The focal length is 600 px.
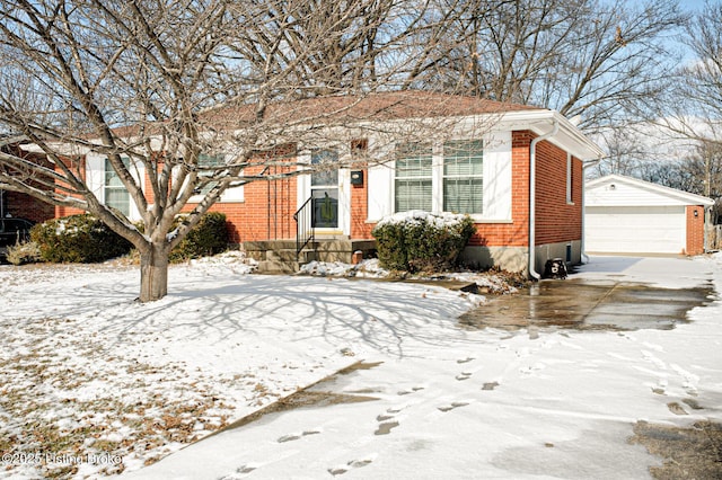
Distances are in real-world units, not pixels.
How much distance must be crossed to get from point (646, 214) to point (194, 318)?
76.2ft

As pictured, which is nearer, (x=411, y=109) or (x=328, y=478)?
(x=328, y=478)

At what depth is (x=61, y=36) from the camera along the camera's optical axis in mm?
5812

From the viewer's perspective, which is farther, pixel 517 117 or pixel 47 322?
pixel 517 117

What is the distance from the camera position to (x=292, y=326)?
22.0 ft

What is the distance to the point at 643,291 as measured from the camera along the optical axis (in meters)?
10.9

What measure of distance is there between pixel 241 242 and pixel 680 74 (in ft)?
72.9

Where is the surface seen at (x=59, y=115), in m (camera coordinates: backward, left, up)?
(-6.23, 3.16, 1.31)

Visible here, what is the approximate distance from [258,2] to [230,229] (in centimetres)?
953

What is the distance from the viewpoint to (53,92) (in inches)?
245

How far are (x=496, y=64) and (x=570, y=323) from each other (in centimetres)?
1615

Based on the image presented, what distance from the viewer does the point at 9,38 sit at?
550 cm

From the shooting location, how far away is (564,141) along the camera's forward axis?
1520 centimetres

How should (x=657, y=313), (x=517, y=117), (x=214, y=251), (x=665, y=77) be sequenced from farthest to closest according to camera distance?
(x=665, y=77)
(x=214, y=251)
(x=517, y=117)
(x=657, y=313)

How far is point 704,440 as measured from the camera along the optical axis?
3559 millimetres

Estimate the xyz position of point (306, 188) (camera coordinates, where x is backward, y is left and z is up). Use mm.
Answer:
(-13969, 1284, 1205)

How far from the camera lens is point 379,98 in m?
6.81

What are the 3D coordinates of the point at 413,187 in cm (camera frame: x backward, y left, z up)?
(-1314, -116, 116)

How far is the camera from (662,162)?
45.7 m

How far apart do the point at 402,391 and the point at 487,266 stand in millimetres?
8271

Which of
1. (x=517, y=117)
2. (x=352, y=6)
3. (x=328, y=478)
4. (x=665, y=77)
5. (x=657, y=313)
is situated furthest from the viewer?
(x=665, y=77)

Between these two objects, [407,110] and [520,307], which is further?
[520,307]

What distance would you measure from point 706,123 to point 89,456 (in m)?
30.8
